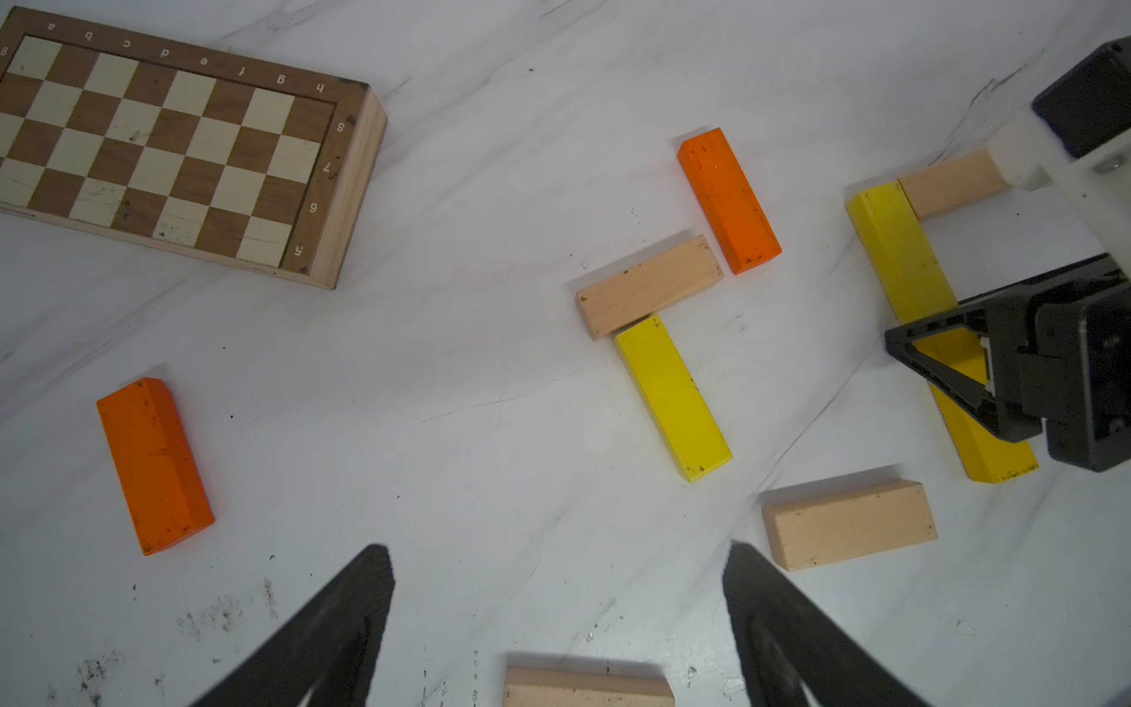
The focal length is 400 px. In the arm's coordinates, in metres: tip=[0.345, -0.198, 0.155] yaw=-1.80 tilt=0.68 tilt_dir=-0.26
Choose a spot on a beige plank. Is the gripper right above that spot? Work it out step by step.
Beige plank: at (586, 684)
Going straight down, the gripper lands at: (556, 489)
Offset right in the picture ~ 0.015 m
Offset up in the picture ~ -0.092 m
Picture right, in the arm's axes = (cos(yaw), sin(yaw)) = (cos(-1.80), sin(-1.80)) = (-0.227, -0.974)
Picture up, in the arm's axes = (-sin(yaw), cos(yaw)) = (0.974, -0.227)
Move = offset right * picture right + offset up * picture up = 0.015 * (-0.227, -0.974) + (-0.092) * (0.974, -0.227) = (-0.093, 0.006) m
Target = tip + move = (0.345, -0.198) + (-0.093, 0.006) = (0.252, -0.192) m
Length of the move = sqrt((-0.093)**2 + 0.006**2) = 0.093 m
Lined up (within 0.02 m)? 0.093 >= 0.02, so no
